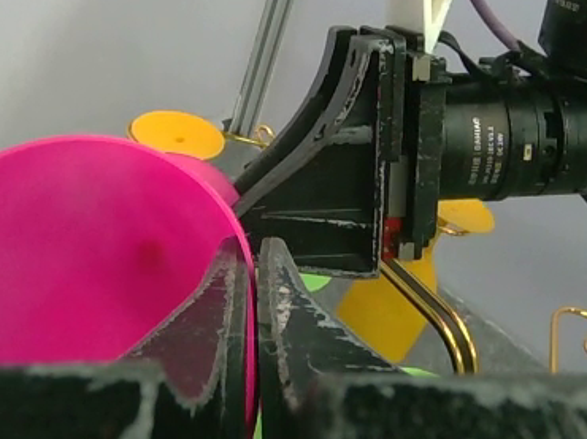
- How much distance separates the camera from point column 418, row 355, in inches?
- Looks like 31.3in.
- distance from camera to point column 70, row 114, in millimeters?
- Maybe 754mm.
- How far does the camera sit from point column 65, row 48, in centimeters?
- It's roughly 68.3cm from the lens.
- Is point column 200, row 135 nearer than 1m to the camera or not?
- Yes.
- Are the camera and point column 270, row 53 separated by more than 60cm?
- Yes.
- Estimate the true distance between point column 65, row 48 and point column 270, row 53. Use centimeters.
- roughly 39.4cm
